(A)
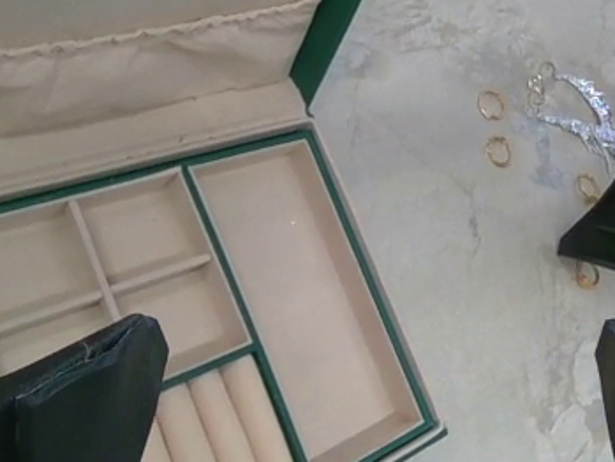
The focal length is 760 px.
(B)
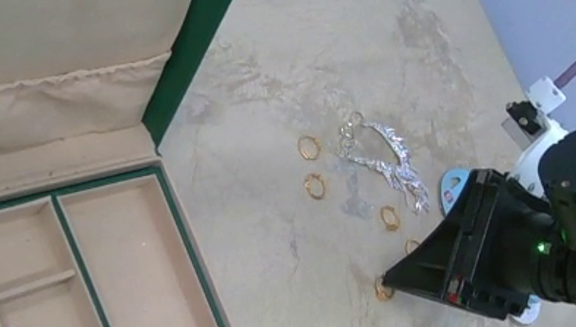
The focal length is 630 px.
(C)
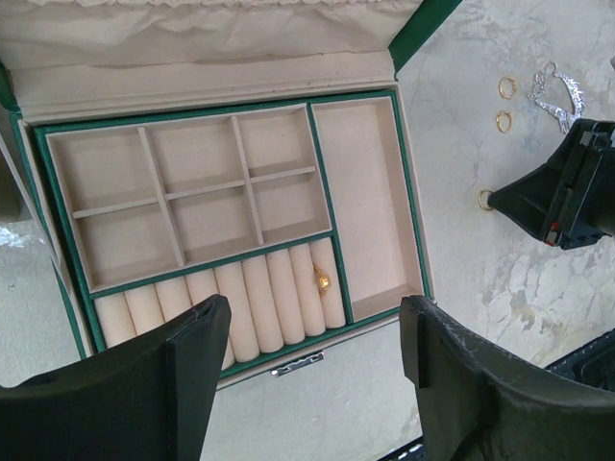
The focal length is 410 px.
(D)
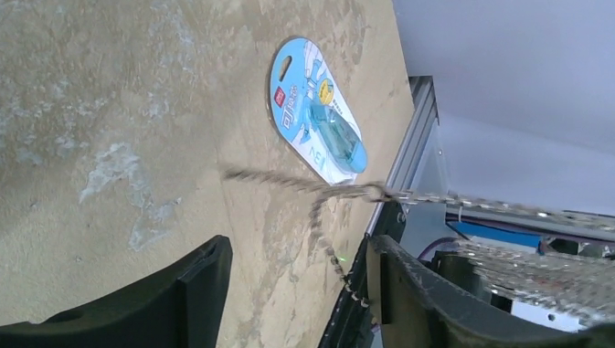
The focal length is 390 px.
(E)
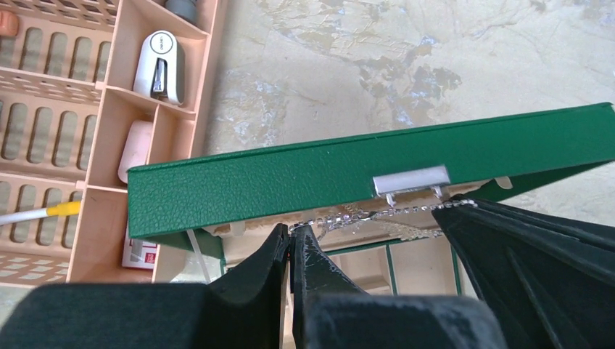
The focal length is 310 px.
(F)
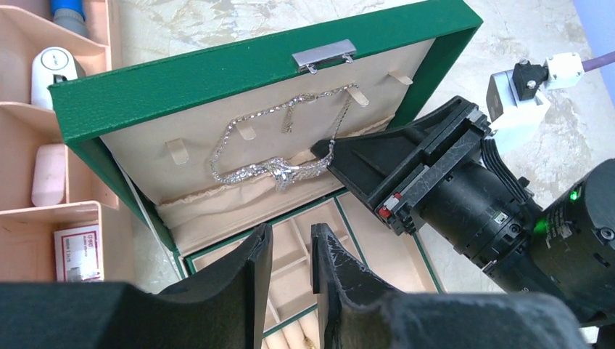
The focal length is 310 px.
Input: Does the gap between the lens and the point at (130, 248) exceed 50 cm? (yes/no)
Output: No.
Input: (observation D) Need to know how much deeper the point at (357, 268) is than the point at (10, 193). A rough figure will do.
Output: Roughly 28 cm.
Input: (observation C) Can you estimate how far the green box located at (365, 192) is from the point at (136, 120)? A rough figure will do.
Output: Roughly 15 cm.
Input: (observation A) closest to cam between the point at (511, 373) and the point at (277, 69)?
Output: The point at (277, 69).
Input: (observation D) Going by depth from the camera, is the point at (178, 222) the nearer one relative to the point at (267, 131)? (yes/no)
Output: Yes.
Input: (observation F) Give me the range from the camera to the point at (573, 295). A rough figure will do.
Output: Roughly 15 cm.
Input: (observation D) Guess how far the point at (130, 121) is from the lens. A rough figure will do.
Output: Roughly 19 cm.
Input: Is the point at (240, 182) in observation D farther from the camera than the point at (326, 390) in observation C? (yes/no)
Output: No.
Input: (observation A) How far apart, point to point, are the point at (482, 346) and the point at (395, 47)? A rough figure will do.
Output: Roughly 20 cm.
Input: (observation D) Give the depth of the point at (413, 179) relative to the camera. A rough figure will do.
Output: Roughly 56 cm.
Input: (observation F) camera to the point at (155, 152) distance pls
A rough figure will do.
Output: Roughly 17 cm.
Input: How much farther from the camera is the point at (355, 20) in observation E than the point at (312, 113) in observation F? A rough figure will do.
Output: 15 cm.
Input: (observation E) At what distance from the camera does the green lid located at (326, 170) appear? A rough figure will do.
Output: Roughly 13 cm.
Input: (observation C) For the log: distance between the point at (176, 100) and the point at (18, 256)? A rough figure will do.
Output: Roughly 14 cm.
